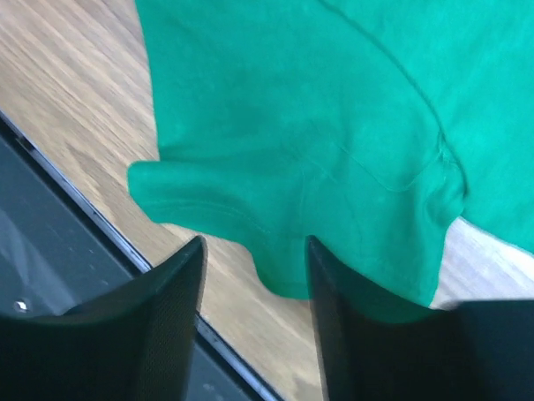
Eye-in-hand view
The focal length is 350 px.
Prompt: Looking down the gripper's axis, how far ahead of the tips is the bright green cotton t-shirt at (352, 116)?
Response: 2.0 in from the fingertips.

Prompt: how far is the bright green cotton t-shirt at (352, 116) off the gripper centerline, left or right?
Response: It's 1.8 in right.

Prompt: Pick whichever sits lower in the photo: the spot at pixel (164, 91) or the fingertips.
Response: The fingertips are lower in the photo.

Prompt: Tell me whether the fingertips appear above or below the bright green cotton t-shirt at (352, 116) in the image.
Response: In the image, the fingertips are below the bright green cotton t-shirt at (352, 116).

